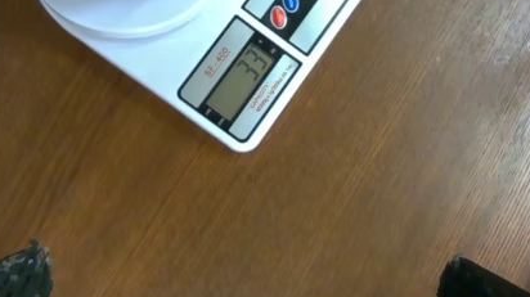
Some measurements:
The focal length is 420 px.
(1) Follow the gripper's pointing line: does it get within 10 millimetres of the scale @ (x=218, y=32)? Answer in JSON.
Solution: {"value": false}
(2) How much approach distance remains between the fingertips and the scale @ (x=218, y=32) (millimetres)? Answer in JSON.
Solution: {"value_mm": 208}
